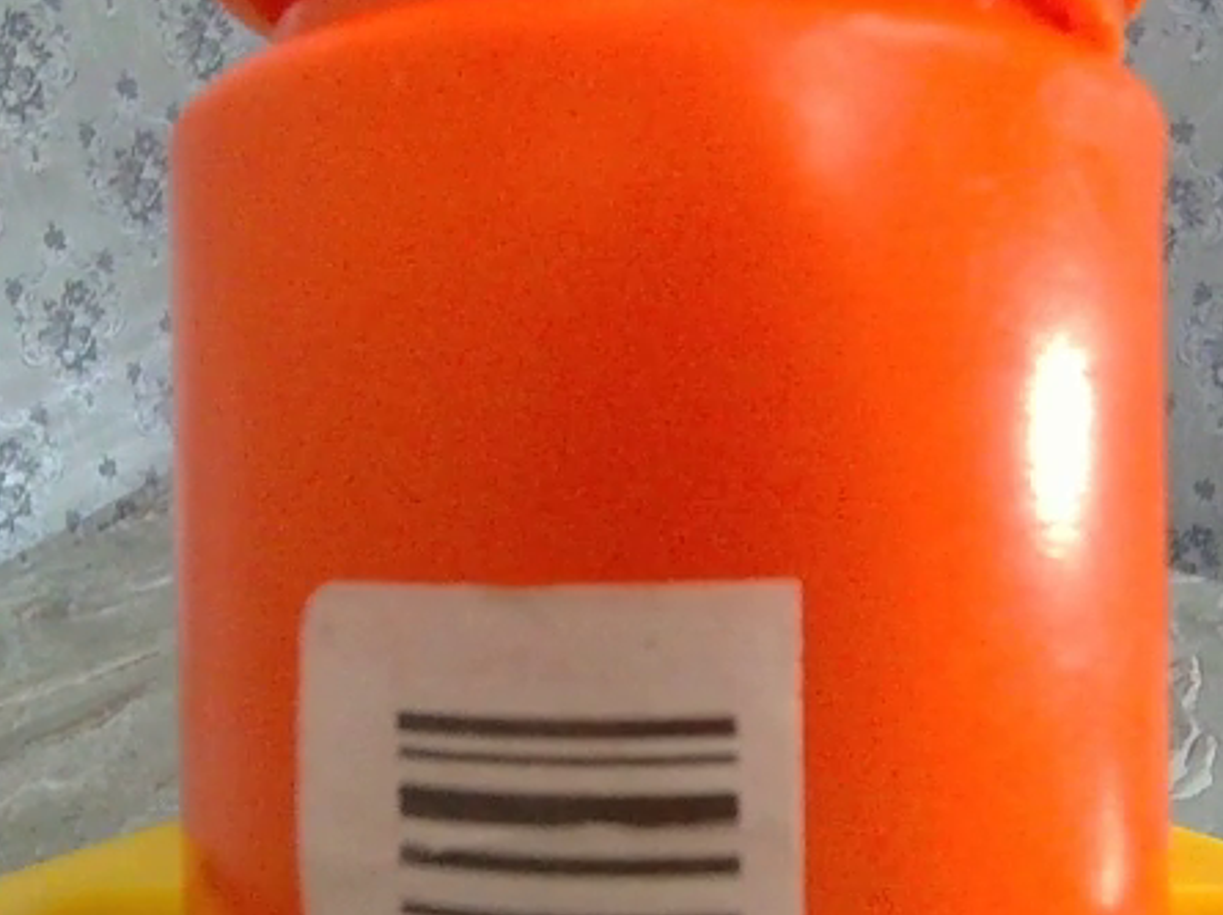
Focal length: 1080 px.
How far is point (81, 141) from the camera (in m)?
0.534
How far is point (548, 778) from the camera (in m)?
0.045
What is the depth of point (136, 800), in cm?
40.0
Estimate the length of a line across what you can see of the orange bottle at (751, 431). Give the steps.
Actual size ≈ 4.8 cm
Endpoints: (180, 431), (1163, 431)
Size in pixels = 1163 − 180 = 983 px
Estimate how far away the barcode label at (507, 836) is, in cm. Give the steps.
Actual size ≈ 2.2 cm
Endpoints: (300, 836), (801, 836)
Size in pixels = 801 − 300 = 501 px
Distance from the camera = focal length × actual size ÷ size in pixels = 1080 × 2.2 ÷ 501 = 4.7 cm
